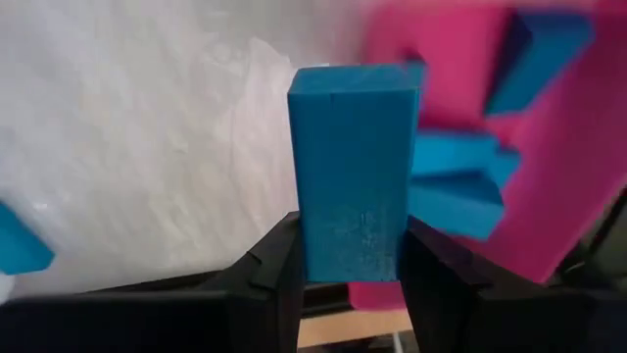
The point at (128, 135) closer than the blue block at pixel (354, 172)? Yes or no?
no

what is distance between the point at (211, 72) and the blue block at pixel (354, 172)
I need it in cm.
They're about 12.4 centimetres apart.

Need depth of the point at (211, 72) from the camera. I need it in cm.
Around 16.8 centimetres.

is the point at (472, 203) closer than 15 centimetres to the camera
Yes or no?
no

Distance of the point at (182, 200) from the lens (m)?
0.219 metres or so.

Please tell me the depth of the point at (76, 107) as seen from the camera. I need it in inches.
Looks like 6.8 inches.

